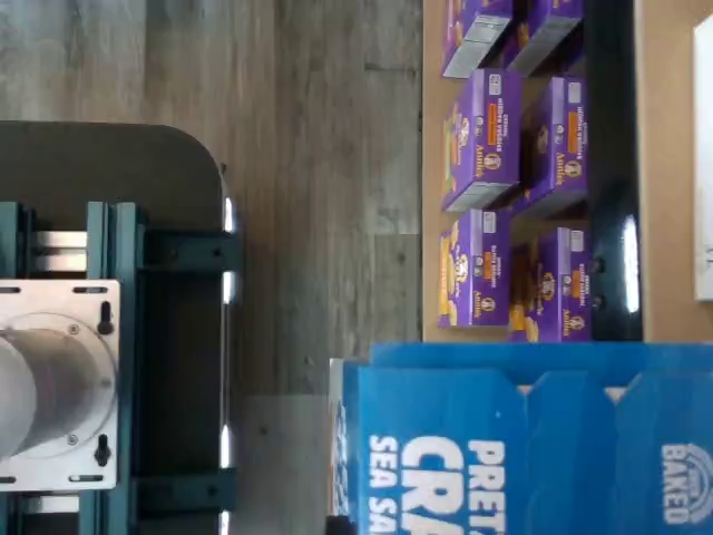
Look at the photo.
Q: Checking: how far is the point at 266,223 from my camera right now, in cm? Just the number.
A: 104.0
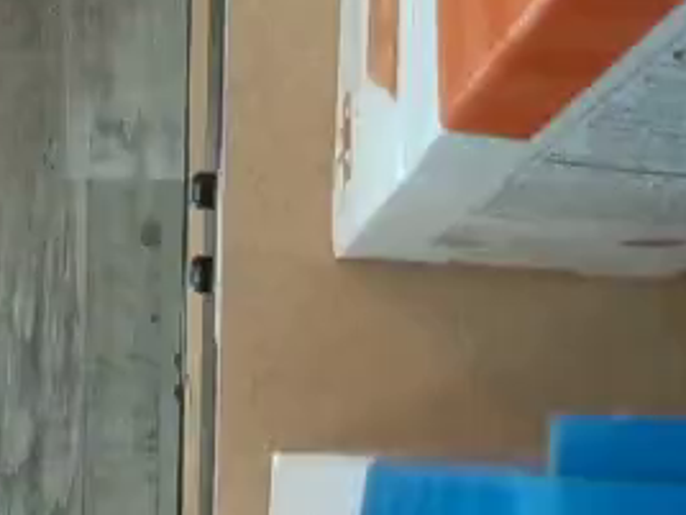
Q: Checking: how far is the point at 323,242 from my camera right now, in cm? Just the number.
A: 32.1
